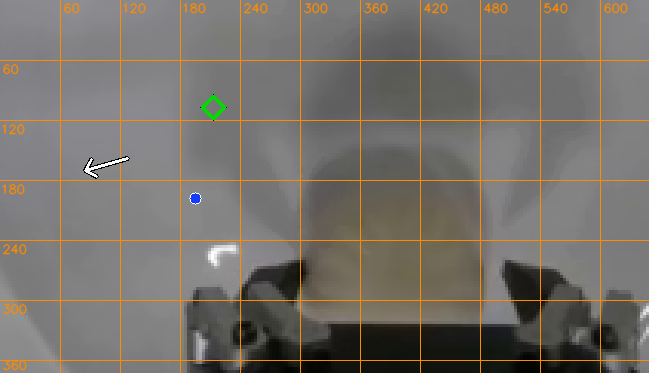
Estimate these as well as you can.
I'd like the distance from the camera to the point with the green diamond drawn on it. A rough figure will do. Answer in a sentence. That's 0.24m.
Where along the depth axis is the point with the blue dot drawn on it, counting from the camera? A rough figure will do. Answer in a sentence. The point with the blue dot drawn on it sits about 0.24m away.
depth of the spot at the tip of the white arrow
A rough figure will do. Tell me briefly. About 0.24m from the camera.
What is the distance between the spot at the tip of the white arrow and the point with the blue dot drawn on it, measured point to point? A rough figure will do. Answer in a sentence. I'd say 0.05m.
